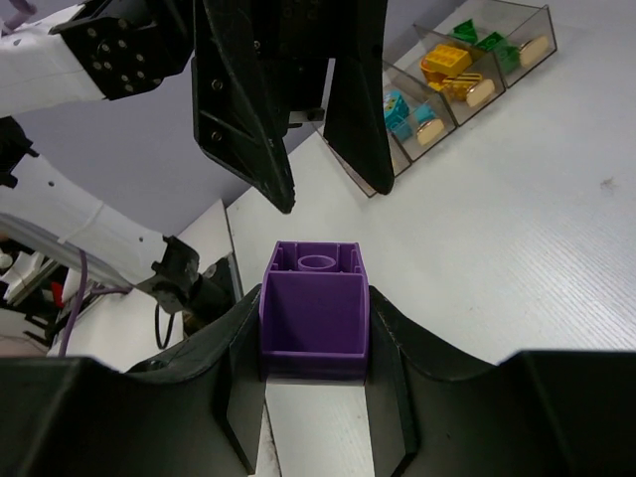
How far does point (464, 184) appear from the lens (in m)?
0.479

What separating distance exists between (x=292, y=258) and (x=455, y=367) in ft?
0.294

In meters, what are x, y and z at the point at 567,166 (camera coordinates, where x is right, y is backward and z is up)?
(0.268, -0.409, 0.074)

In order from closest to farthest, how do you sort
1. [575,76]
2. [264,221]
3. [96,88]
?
[96,88], [575,76], [264,221]

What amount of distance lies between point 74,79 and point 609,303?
462 mm

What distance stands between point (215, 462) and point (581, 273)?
372 millimetres

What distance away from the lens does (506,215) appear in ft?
1.380

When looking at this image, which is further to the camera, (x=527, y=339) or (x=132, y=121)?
(x=132, y=121)

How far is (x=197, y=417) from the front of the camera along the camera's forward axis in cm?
6.4

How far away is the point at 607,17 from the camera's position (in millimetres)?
489

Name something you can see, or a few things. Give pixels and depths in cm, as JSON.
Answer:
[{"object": "brick", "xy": [315, 308], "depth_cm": 12.0}]

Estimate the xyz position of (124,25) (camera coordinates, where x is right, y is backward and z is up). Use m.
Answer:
(-0.127, -0.260, 0.142)

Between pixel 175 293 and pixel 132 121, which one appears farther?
pixel 132 121

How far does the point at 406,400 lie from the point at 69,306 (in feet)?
4.052

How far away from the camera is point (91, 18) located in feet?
0.871

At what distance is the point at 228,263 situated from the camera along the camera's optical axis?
0.681 m

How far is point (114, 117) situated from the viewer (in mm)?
696

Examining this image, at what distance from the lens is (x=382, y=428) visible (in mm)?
95
